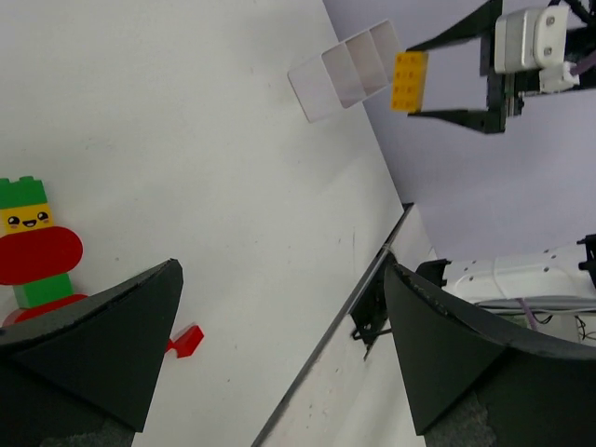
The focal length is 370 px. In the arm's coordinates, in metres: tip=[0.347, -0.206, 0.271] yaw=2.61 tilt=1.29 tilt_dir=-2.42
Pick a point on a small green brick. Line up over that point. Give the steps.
Small green brick: at (40, 292)
Going straight down, the gripper lands at: (74, 296)
Gap right in the picture ≈ -0.033 m
Gap up in the picture ≈ -0.001 m
Picture right, in the arm's axes = (cos(yaw), sin(yaw)) = (cos(2.61), sin(2.61)) = (-0.862, 0.507)
Picture up, in the arm's axes = (-sin(yaw), cos(yaw)) = (-0.507, -0.862)
Move = gap right · picture right + gap up · picture up = -0.033 · (-0.862, 0.507) + (-0.001) · (-0.507, -0.862) = (0.029, -0.016) m
New position = tip + move = (0.347, -0.206) + (0.029, -0.016) = (0.376, -0.222) m
Distance to move = √(0.029² + (-0.016)²) = 0.033 m
Lined up already (within 0.02 m)? 0.033 ≥ 0.02, so no
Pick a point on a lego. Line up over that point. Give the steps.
Lego: at (408, 76)
Going straight down, the gripper lands at: (74, 296)
Gap right in the picture ≈ 0.240 m
Gap up in the picture ≈ 0.255 m
Picture right, in the arm's axes = (cos(yaw), sin(yaw)) = (cos(2.61), sin(2.61)) = (-0.862, 0.507)
Picture up, in the arm's axes = (-sin(yaw), cos(yaw)) = (-0.507, -0.862)
Move = gap right · picture right + gap up · picture up = 0.240 · (-0.862, 0.507) + 0.255 · (-0.507, -0.862) = (-0.336, -0.098) m
New position = tip + move = (0.347, -0.206) + (-0.336, -0.098) = (0.011, -0.304) m
Distance to move = √((-0.336)² + (-0.098)²) = 0.350 m
Lined up already (within 0.02 m)? 0.350 ≥ 0.02, so no
